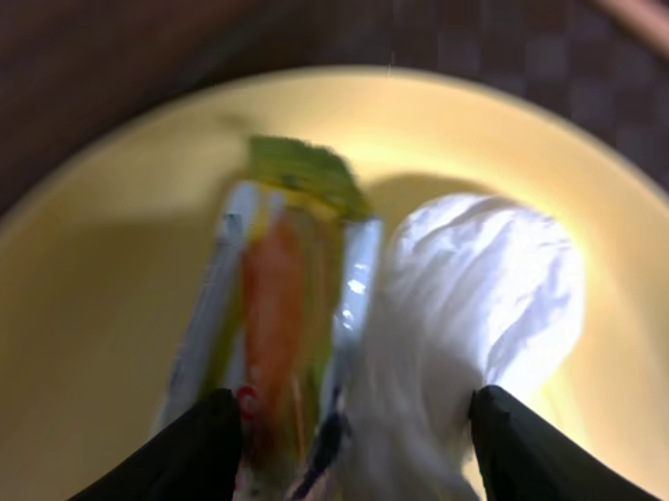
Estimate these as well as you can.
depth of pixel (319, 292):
0.085 m.
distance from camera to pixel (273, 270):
0.087 m.
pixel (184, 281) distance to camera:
0.112 m.
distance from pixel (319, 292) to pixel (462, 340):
0.032 m.
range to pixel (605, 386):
0.109 m.
